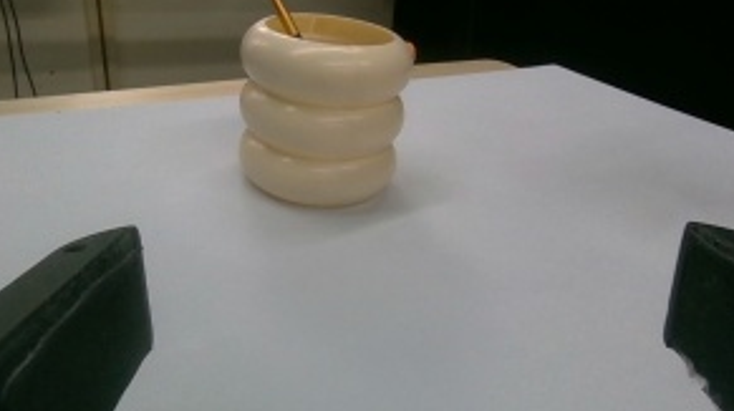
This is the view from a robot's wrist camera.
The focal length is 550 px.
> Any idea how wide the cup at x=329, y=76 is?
10cm
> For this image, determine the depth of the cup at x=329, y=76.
29cm
